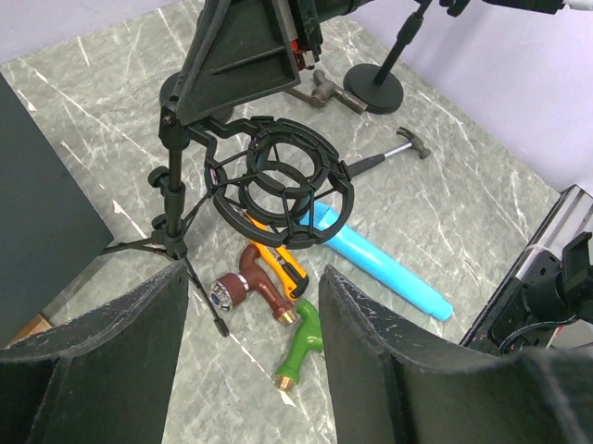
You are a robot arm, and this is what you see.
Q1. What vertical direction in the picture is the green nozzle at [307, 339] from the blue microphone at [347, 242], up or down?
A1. down

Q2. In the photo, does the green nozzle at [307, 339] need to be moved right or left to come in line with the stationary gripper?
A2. left

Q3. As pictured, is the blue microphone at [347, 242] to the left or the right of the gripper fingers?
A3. right

